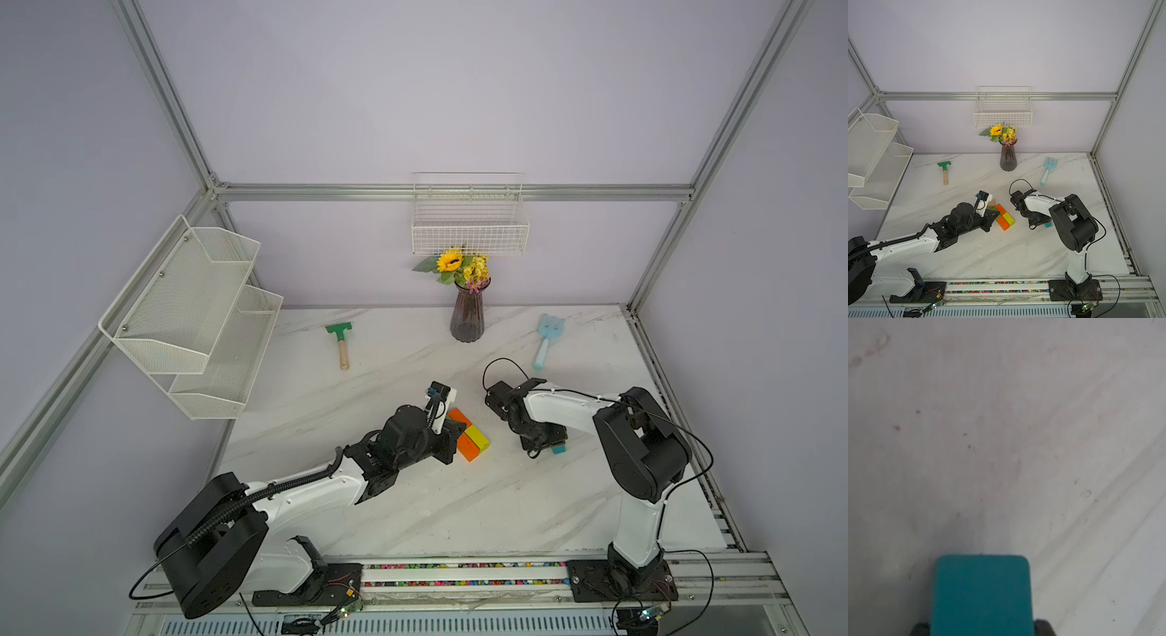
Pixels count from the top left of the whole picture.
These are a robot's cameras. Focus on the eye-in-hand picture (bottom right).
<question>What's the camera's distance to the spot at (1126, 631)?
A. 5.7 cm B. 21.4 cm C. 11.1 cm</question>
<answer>B</answer>
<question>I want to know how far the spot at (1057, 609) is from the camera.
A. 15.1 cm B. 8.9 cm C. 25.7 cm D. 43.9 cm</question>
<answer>A</answer>
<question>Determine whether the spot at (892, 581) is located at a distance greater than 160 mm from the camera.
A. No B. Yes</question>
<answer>A</answer>
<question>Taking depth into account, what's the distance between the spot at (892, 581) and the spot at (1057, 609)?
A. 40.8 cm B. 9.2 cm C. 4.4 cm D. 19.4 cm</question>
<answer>B</answer>
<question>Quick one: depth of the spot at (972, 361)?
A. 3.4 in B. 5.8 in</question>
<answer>A</answer>
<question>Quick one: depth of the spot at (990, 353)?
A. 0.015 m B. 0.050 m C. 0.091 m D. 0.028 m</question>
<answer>C</answer>
